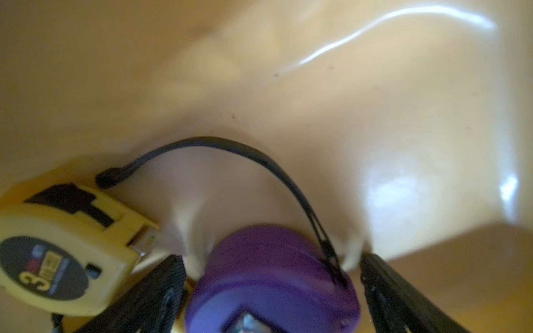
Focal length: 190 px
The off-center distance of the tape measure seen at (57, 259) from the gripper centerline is 8 cm left.
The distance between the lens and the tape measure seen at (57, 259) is 7 cm.
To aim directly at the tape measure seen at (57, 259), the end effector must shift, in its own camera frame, up.
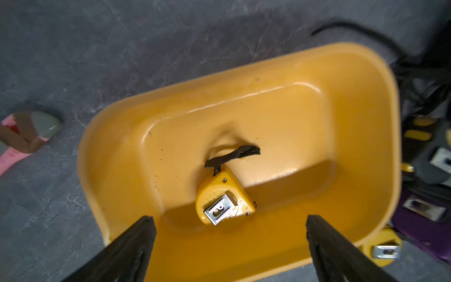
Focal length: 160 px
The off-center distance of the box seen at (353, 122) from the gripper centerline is 13 cm right.
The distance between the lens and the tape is 16 cm.
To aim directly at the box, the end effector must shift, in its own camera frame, up.
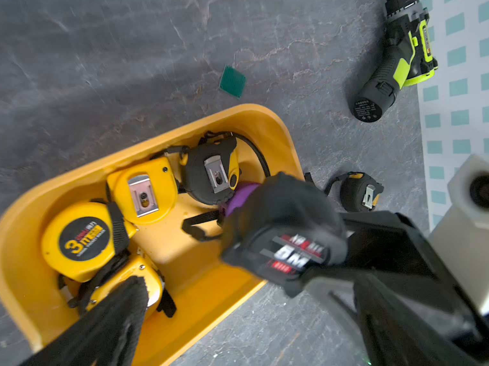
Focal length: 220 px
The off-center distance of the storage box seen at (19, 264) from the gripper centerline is 16 cm left.
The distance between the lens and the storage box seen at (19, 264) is 15 cm.
